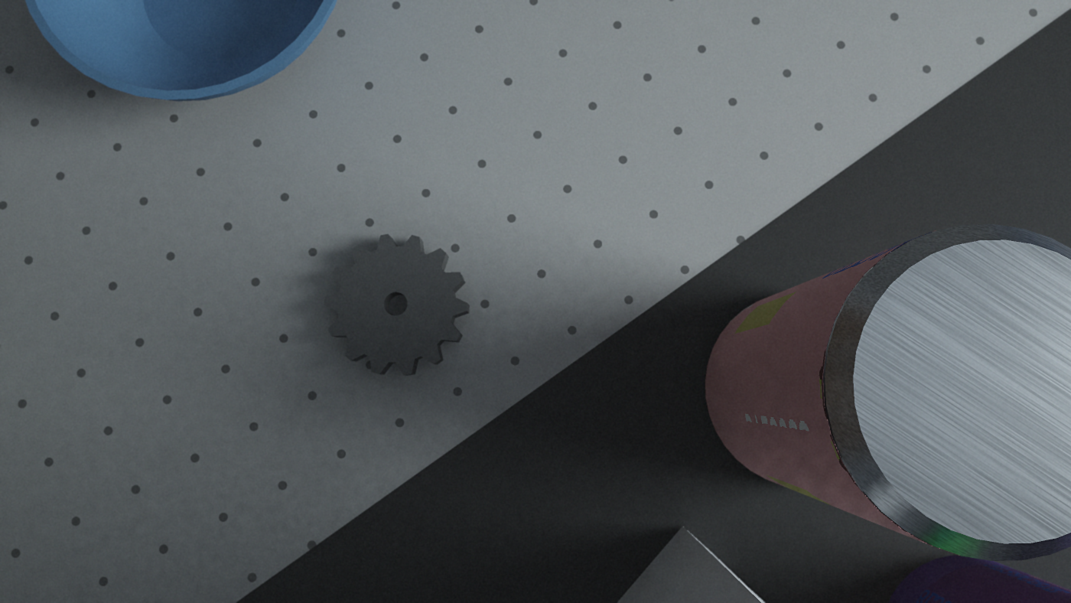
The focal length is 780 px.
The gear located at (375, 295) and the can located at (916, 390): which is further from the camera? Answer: the gear
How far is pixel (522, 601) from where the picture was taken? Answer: 264 mm
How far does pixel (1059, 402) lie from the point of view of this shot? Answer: 150 mm
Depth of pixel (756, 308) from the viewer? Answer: 246 mm
